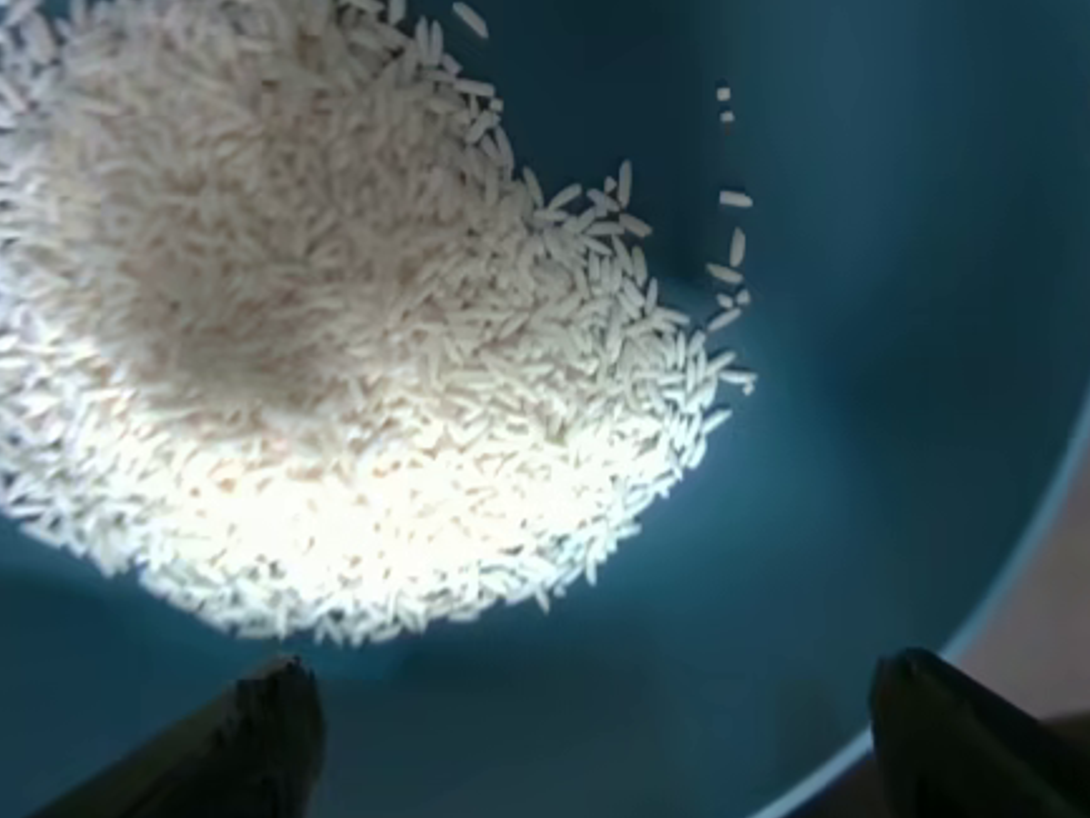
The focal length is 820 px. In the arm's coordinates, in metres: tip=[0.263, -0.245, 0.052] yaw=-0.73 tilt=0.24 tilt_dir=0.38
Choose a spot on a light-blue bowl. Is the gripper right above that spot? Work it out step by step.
Light-blue bowl: pixel (615, 731)
Going straight down, the gripper lands at: (552, 522)
Offset right in the image ≈ 0.008 m
Offset up in the image ≈ -0.027 m
Image right, in the arm's axes = (cos(yaw), sin(yaw)) = (cos(-0.73), sin(-0.73)) = (0.745, -0.667)
Image up, in the arm's axes = (-sin(yaw), cos(yaw)) = (0.667, 0.745)
Move = offset right * image right + offset up * image up = 0.008 * (0.745, -0.667) + (-0.027) * (0.667, 0.745) = (-0.012, -0.025) m
Goal = tip + move = (0.263, -0.245) + (-0.012, -0.025) = (0.251, -0.270) m
Length of the move = sqrt((-0.012)^2 + (-0.025)^2) = 0.028 m
Lined up (within 0.02 m)? 0.028 >= 0.02, so no
